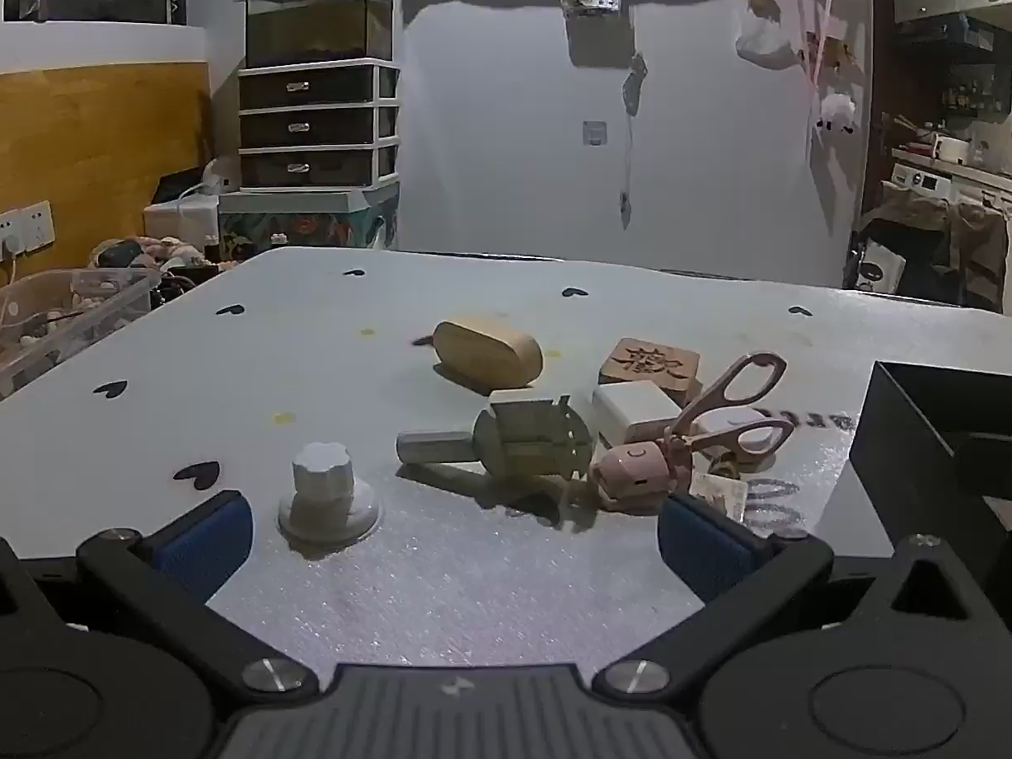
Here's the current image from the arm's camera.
Would a person facing the camera need to reach to their left to get the black box @ (916, 471)? -> Yes.
Would nudging the camera leftward bring the black box @ (916, 471) closer to the middle of the view? -> No.
